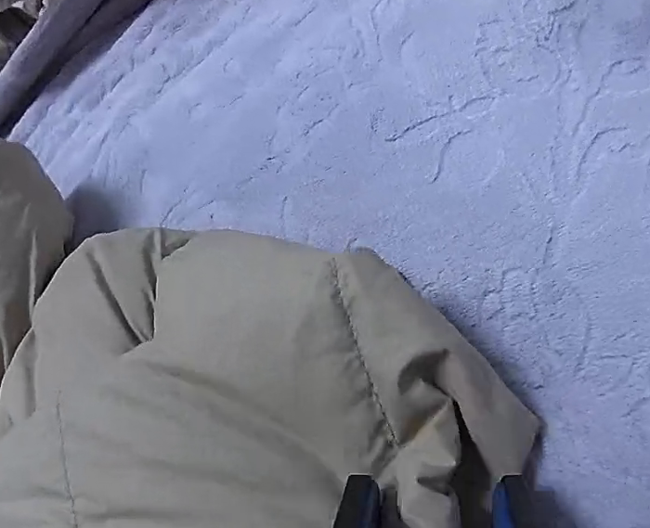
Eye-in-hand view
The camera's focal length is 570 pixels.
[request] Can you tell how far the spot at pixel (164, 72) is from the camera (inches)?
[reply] About 13.2 inches.
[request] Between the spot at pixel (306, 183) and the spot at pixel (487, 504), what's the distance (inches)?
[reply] About 5.1 inches apart.
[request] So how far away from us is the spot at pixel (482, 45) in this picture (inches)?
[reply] Close to 7.7 inches.
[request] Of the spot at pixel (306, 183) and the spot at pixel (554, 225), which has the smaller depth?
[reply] The nearer one is the spot at pixel (554, 225).
